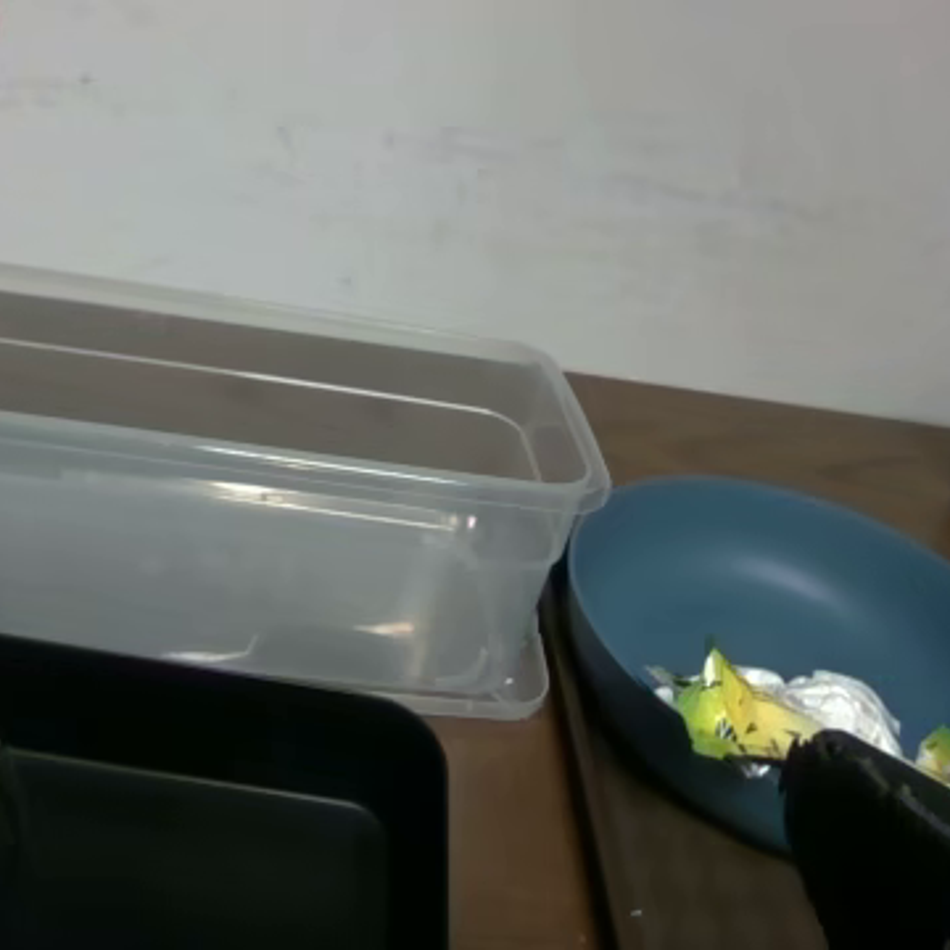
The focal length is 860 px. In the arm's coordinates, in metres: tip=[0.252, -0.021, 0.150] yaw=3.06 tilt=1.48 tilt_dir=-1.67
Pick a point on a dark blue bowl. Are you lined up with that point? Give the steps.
Dark blue bowl: pixel (729, 563)
Where the gripper would land if lowered vertically: below the picture
Offset right in the picture ≈ 0.191 m
Offset up in the picture ≈ 0.270 m
Picture right, in the arm's axes = (cos(yaw), sin(yaw)) = (cos(3.06), sin(3.06)) = (-0.997, 0.082)
Picture up, in the arm's axes = (-sin(yaw), cos(yaw)) = (-0.082, -0.997)
Move = offset right × picture right + offset up × picture up = 0.191 × (-0.997, 0.082) + 0.270 × (-0.082, -0.997) = (-0.213, -0.254) m
Target = tip + move = (0.252, -0.021) + (-0.213, -0.254) = (0.039, -0.275) m
Length of the move = √((-0.213)² + (-0.254)²) = 0.331 m
Lined up (within 0.02 m)? 0.331 ≥ 0.02, so no
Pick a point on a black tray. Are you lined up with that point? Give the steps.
Black tray: pixel (238, 792)
Where the gripper would land if lowered vertically: below the picture
Offset right in the picture ≈ -0.021 m
Offset up in the picture ≈ 0.122 m
Picture right, in the arm's axes = (cos(yaw), sin(yaw)) = (cos(3.06), sin(3.06)) = (-0.997, 0.082)
Picture up, in the arm's axes = (-sin(yaw), cos(yaw)) = (-0.082, -0.997)
Move = offset right × picture right + offset up × picture up = -0.021 × (-0.997, 0.082) + 0.122 × (-0.082, -0.997) = (0.011, -0.123) m
Target = tip + move = (0.252, -0.021) + (0.011, -0.123) = (0.263, -0.144) m
Length of the move = √(0.011² + (-0.123)²) = 0.123 m
Lined up (within 0.02 m)? 0.123 ≥ 0.02, so no
